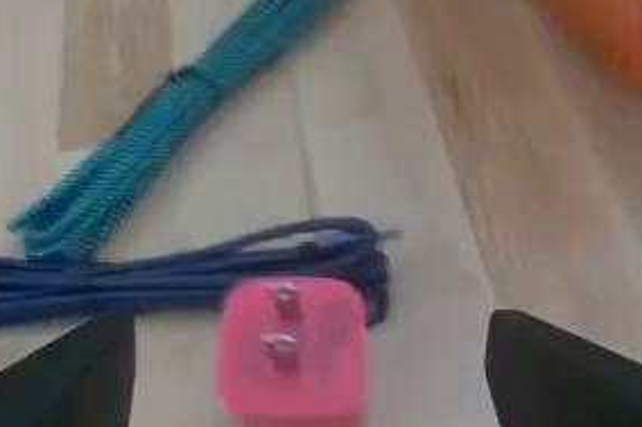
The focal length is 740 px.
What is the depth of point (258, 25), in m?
0.270
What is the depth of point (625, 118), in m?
0.233
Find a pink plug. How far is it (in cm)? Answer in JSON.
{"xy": [295, 319], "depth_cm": 17.3}
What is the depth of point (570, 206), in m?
0.219
